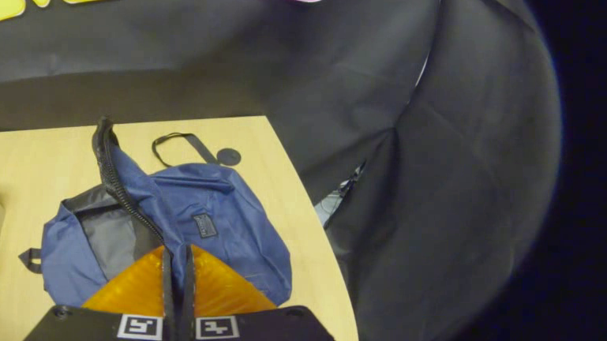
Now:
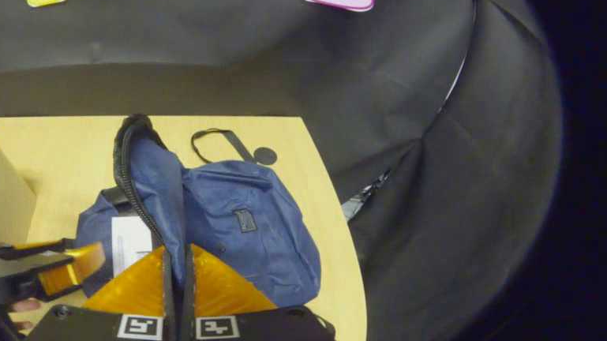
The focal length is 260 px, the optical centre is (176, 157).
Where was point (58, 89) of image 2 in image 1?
[21, 102]
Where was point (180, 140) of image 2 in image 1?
[141, 146]
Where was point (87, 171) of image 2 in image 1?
[50, 183]
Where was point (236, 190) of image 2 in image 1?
[194, 195]
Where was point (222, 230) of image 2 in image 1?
[184, 234]
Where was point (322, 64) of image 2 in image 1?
[280, 60]
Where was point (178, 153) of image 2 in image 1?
[139, 160]
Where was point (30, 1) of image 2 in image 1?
out of view
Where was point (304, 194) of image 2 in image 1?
[271, 194]
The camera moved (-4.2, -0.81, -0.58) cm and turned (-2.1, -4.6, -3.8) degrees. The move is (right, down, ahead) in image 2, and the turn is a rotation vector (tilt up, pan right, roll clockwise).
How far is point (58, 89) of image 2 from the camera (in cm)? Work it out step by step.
Match in image 1: (21, 102)
Lens distortion: too large to triangulate
Estimated depth ≈ 62.8 cm
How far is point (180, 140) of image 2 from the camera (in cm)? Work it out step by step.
Match in image 1: (141, 146)
Lens distortion: small
Without the rotation = (141, 146) rotated by (2.1, 4.6, 3.8) degrees = (163, 135)
Parallax in x = 163 - 180 = -17 px
Pixels from centre = 163 - 176 = -13 px
Depth = (focal length * move right - pixels from centre * move ahead) / parallax = (260 * (-4.2) - (-13) * (-0.58)) / (-17) = (-1092 - 7.54) / (-17) = -1099.54 / (-17) = 64.7 cm
